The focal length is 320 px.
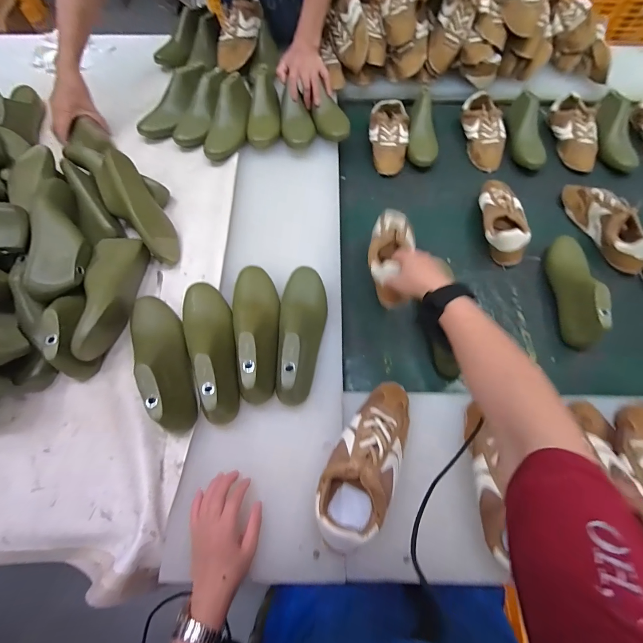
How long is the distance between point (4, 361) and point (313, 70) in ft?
2.72

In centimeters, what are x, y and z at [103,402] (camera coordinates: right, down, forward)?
(-34.8, 12.9, 50.5)

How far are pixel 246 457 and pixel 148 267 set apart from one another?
16.08 inches

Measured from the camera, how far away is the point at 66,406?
1.661 ft

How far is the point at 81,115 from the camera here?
714 millimetres

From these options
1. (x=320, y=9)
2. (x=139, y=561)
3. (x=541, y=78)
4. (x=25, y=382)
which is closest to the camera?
(x=139, y=561)

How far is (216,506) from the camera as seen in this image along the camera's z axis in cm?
41.9

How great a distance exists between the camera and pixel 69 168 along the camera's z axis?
25.10 inches

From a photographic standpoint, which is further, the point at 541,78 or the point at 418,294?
the point at 541,78

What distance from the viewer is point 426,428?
49.3 cm

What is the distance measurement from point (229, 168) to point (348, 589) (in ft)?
2.74

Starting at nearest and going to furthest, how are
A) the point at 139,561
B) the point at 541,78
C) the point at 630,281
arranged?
the point at 139,561
the point at 630,281
the point at 541,78

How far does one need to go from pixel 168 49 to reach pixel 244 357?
981 millimetres

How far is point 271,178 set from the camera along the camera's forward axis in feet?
2.40

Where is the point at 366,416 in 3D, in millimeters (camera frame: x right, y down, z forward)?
(63, 133, 445)

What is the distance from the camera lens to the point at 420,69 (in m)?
0.85

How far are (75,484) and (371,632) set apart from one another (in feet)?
1.51

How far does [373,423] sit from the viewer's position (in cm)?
43.9

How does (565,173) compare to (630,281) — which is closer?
(630,281)

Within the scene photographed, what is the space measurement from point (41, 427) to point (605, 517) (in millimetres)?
680

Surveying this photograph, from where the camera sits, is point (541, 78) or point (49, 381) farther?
point (541, 78)

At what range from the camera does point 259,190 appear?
715 millimetres

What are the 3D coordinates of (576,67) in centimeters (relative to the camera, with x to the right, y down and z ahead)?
(70.8, -70.6, 88.0)
